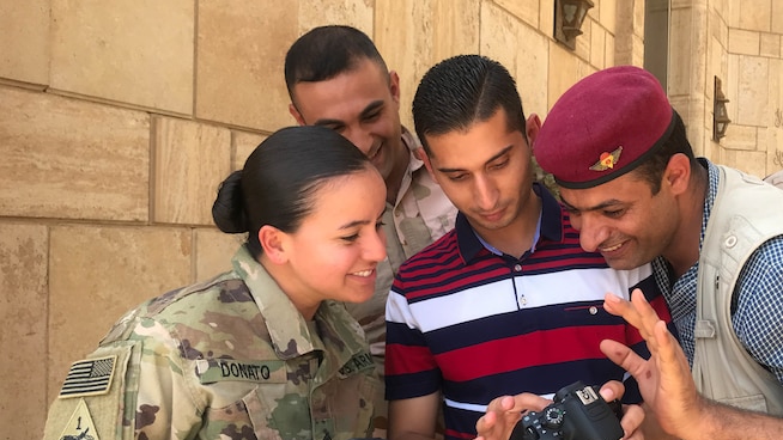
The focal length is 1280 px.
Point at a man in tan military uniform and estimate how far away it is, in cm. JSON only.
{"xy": [378, 133], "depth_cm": 197.9}
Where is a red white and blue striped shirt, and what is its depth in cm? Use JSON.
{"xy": [511, 353], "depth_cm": 160.7}
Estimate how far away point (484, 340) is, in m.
1.608
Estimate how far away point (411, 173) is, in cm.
203.5
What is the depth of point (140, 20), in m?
2.183
